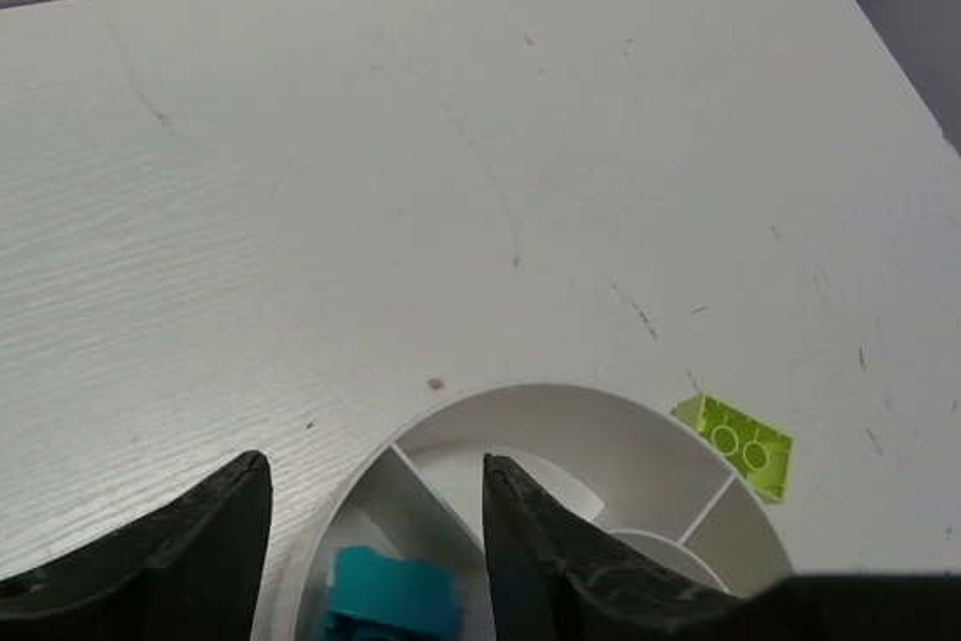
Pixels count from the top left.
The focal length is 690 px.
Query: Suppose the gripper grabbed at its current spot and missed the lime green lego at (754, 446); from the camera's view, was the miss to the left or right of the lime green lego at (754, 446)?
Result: left
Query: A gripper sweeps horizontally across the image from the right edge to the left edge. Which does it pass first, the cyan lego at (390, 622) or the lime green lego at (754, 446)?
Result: the lime green lego
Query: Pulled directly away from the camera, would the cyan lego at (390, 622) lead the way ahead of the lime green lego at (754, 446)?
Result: no
